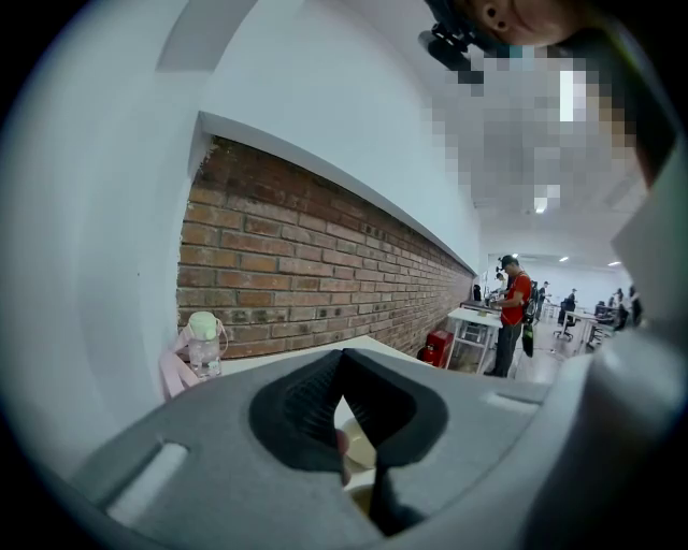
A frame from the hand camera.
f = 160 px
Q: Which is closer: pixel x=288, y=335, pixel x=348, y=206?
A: pixel x=288, y=335
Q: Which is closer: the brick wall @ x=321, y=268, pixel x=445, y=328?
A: the brick wall @ x=321, y=268
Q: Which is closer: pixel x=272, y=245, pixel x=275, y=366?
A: pixel x=275, y=366
